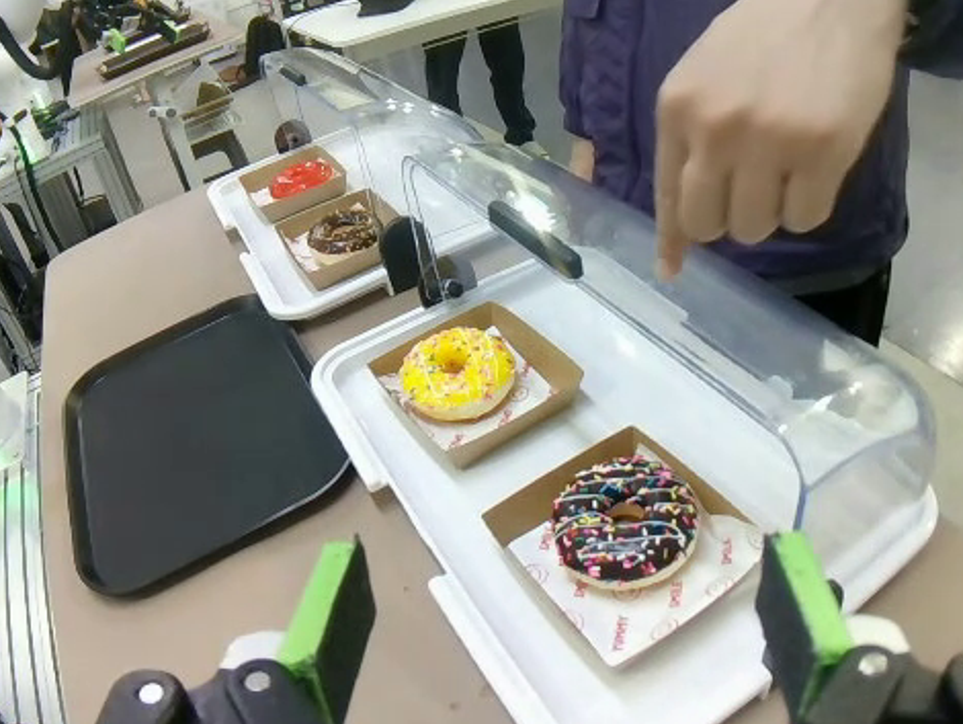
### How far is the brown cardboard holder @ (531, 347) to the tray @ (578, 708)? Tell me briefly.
About 31.4 centimeters apart.

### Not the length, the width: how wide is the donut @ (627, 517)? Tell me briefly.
My estimate is 9.1 centimeters.

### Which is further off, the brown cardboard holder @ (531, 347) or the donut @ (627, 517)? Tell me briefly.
The brown cardboard holder lies farther out.

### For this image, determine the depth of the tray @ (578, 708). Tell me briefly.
Roughly 38.5 centimeters.

